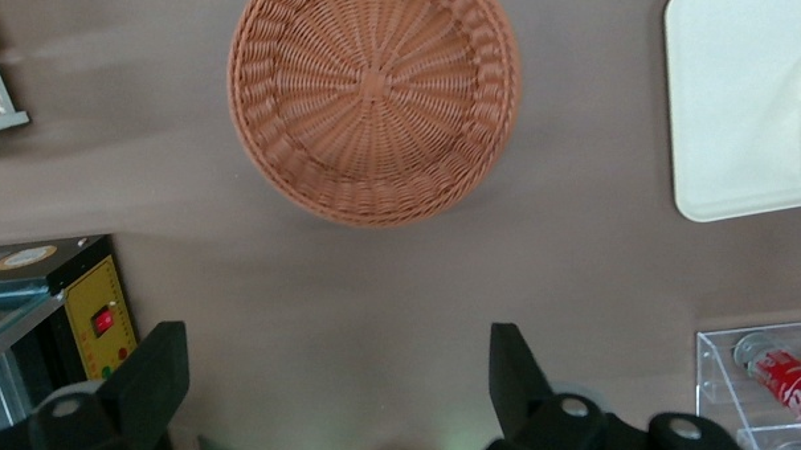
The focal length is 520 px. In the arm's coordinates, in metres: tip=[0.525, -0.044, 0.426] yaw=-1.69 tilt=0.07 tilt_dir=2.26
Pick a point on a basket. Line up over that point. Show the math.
Basket: pixel (375, 76)
Spot straight below the gripper: (386, 132)
Error right in the image ≈ -0.011 m
Error up in the image ≈ 0.061 m
Image right, in the arm's axes = (cos(yaw), sin(yaw)) = (cos(-1.69), sin(-1.69)) = (-0.119, -0.993)
Image up, in the arm's axes = (-sin(yaw), cos(yaw)) = (0.993, -0.119)
Move = error right × image right + error up × image up = -0.011 × (-0.119, -0.993) + 0.061 × (0.993, -0.119) = (0.062, 0.004) m
Target = tip + move = (0.525, -0.044) + (0.062, 0.004) = (0.587, -0.040) m
Length of the move = √(0.062² + 0.004²) = 0.062 m
Lined up before moving (within 0.02 m)? 0.062 ≥ 0.02, so no
